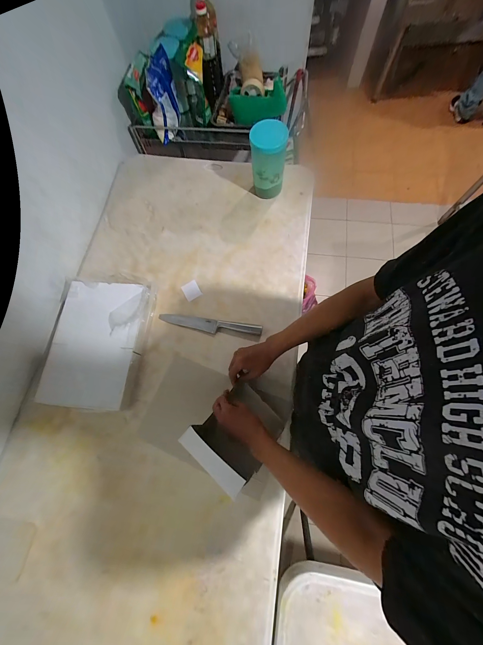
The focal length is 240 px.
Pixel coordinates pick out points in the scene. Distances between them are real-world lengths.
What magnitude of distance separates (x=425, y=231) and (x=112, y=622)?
2219 mm

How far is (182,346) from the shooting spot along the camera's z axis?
69.6 cm

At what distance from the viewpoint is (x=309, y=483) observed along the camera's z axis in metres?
0.386

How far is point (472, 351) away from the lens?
6.71 inches

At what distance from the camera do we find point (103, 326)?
2.225 feet

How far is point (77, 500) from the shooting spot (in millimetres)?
600

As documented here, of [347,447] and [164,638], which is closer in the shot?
[347,447]

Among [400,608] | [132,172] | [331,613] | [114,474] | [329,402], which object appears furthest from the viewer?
[132,172]

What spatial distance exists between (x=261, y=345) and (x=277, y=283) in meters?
0.233

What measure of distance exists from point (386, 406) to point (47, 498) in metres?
0.818

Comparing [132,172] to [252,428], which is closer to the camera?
[252,428]

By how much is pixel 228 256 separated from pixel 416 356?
655 mm

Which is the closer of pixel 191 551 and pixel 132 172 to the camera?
pixel 191 551

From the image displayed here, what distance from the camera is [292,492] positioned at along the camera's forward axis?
0.390 metres

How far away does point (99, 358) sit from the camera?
25.52 inches

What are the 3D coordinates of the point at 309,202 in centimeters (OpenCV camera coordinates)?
(23.1, -40.7, 80.4)

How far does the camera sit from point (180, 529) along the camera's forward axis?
0.558m

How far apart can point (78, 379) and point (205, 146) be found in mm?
941

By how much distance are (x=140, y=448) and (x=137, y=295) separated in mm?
418

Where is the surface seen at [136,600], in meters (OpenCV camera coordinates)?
(-0.232, 0.615, 0.524)

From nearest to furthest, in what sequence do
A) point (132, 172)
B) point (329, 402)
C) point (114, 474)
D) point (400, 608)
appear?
1. point (400, 608)
2. point (329, 402)
3. point (114, 474)
4. point (132, 172)

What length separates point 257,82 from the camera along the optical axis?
2.645 feet

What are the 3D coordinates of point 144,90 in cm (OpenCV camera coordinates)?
(-32.5, -77.6, 79.4)
